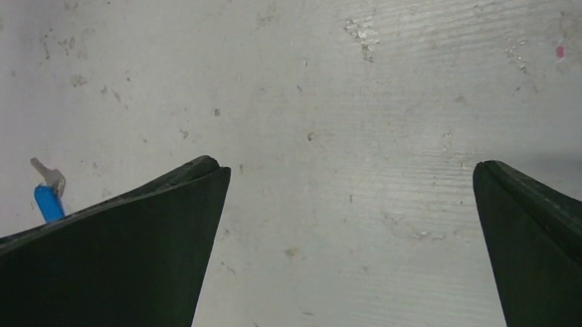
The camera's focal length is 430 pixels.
Report the distance the loose blue key near <46, 202> lies ahead of the fingertips along the gripper's heading. Reply in plain English.
It's 10.9 cm.

Tell me if the loose blue key near <46, 202> is further right than the fingers. Return a boolean.
False

